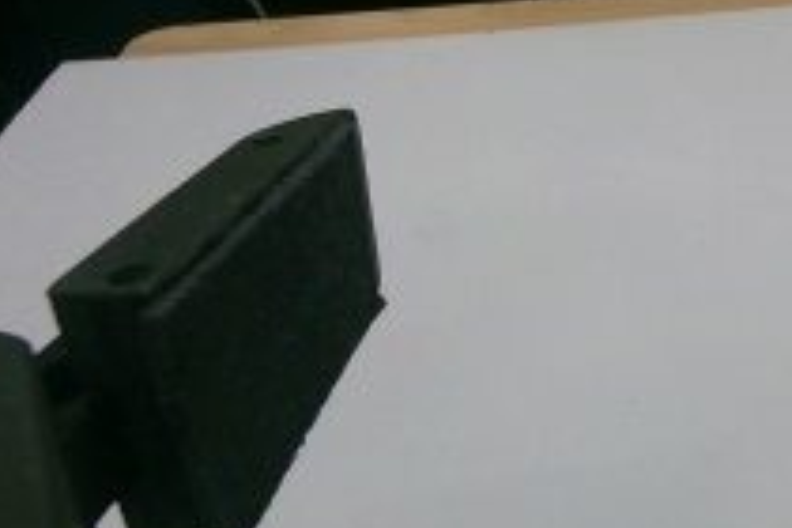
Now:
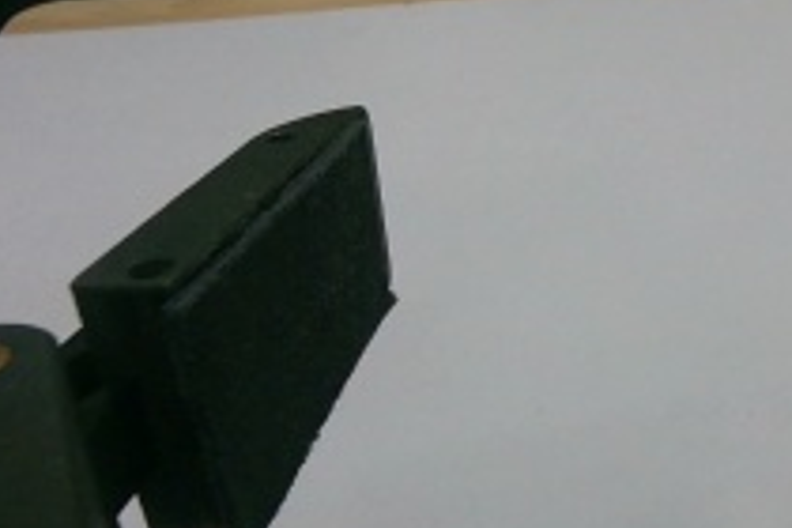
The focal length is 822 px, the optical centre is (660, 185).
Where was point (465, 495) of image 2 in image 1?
[568, 475]
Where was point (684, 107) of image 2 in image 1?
[754, 131]
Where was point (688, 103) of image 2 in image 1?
[758, 128]
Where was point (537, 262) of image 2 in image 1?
[623, 270]
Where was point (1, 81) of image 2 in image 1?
[129, 98]
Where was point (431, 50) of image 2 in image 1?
[515, 76]
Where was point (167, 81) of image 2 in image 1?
[276, 100]
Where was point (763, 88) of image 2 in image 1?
out of view
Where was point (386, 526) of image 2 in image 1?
[498, 498]
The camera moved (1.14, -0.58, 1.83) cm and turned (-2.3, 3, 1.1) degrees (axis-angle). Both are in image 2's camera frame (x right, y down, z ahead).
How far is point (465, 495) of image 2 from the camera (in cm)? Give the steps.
Same point in image 1: (568, 475)
Lens distortion: small
With the camera's turn undone = (568, 475) rotated by (2.3, -3, -1.1) degrees = (531, 442)
Parallax in x = 531 - 465 = 66 px
Pixels from centre = 531 - 660 = -129 px
Depth = (focal length * move right - pixels from centre * move ahead) / parallax = (822 * 1.14 - (-129) * 1.83) / 66 = (937.08 - (-236.07)) / 66 = 1173.15 / 66 = 17.8 cm
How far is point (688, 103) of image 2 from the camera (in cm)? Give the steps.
Same point in image 1: (758, 128)
Lens distortion: small
With the camera's turn undone = (758, 128) rotated by (2.3, -3, -1.1) degrees = (713, 94)
Parallax in x = 713 - 688 = 25 px
Pixels from centre = 713 - 660 = 53 px
Depth = (focal length * move right - pixels from centre * move ahead) / parallax = (822 * 1.14 - 53 * 1.83) / 25 = (937.08 - 96.99) / 25 = 840.09 / 25 = 33.6 cm
